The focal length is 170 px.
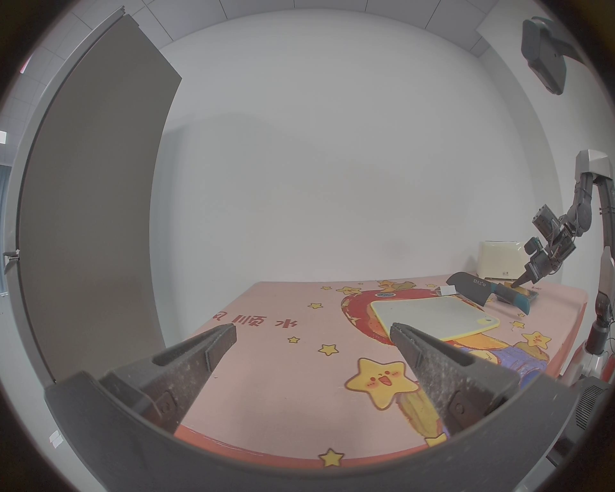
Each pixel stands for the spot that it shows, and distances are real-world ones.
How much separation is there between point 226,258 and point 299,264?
0.304 m

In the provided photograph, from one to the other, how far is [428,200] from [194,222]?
1.037m

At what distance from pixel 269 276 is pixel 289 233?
0.616 ft

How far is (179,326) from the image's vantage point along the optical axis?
0.662 metres

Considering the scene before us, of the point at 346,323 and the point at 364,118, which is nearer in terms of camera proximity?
the point at 346,323

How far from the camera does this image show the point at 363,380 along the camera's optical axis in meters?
0.161

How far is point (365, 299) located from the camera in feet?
1.426

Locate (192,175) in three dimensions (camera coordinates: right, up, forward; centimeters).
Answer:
(-51.8, 31.9, 64.3)

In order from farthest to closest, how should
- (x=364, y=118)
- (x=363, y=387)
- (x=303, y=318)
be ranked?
(x=364, y=118), (x=303, y=318), (x=363, y=387)

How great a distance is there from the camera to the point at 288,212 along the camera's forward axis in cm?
64.3

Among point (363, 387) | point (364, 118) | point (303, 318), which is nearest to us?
point (363, 387)

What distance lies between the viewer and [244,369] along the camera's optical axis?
18.3cm

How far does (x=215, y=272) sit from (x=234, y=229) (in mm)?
204

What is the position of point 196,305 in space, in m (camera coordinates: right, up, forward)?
(-0.504, -0.280, 0.656)

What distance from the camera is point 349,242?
2.105 ft

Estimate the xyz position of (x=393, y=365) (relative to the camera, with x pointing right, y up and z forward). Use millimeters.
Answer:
(118, -162, 179)

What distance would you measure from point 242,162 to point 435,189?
86.2 centimetres

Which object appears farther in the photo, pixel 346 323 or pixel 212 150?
pixel 212 150

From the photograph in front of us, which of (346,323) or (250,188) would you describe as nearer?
(346,323)

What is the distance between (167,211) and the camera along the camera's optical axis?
649 millimetres

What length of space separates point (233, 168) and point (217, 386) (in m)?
0.728

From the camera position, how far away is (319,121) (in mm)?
627

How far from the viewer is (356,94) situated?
615mm
